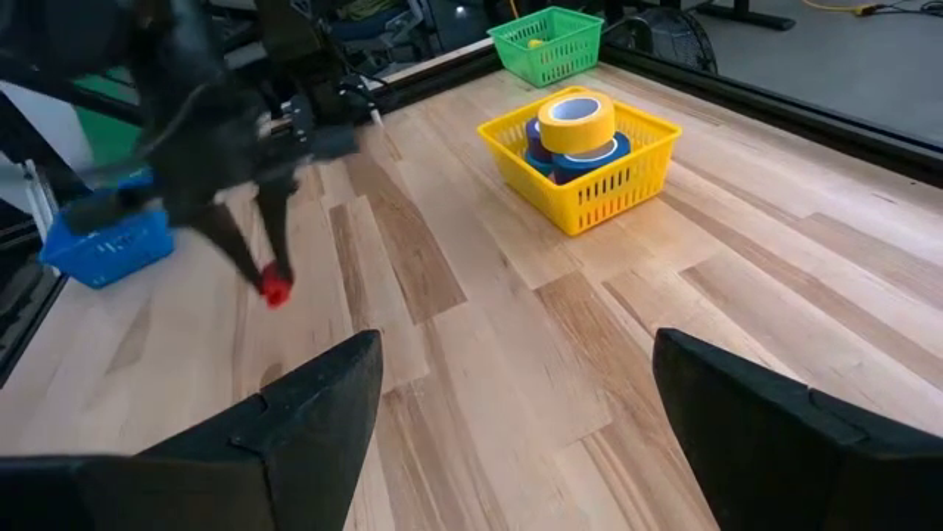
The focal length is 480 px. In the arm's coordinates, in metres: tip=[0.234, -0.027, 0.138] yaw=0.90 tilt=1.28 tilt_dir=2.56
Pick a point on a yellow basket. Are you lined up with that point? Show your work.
Yellow basket: at (581, 204)
Going straight down, the gripper lands: below the image
Offset right in the image ≈ 0.035 m
Offset up in the image ≈ 0.234 m
Image right, in the arm's axes = (cos(yaw), sin(yaw)) = (cos(0.90), sin(0.90)) = (0.622, 0.783)
Image up, in the arm's axes = (-sin(yaw), cos(yaw)) = (-0.783, 0.622)
Move = offset right · image right + offset up · image up = 0.035 · (0.622, 0.783) + 0.234 · (-0.783, 0.622) = (-0.161, 0.173) m
New position = tip + move = (0.234, -0.027) + (-0.161, 0.173) = (0.073, 0.146) m
Length of the move = √((-0.161)² + 0.173²) = 0.236 m
Lined up (within 0.02 m)? 0.236 ≥ 0.02, so no
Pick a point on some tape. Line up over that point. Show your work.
Tape: at (578, 115)
Going straight down, the gripper lands: below the image
Offset right in the image ≈ 0.050 m
Offset up in the image ≈ 0.307 m
Image right, in the arm's axes = (cos(yaw), sin(yaw)) = (cos(0.90), sin(0.90)) = (0.622, 0.783)
Image up, in the arm's axes = (-sin(yaw), cos(yaw)) = (-0.783, 0.622)
Move = offset right · image right + offset up · image up = 0.050 · (0.622, 0.783) + 0.307 · (-0.783, 0.622) = (-0.209, 0.230) m
New position = tip + move = (0.234, -0.027) + (-0.209, 0.230) = (0.025, 0.203) m
Length of the move = √((-0.209)² + 0.230²) = 0.311 m
Lined up already (within 0.02 m)? 0.311 ≥ 0.02, so no
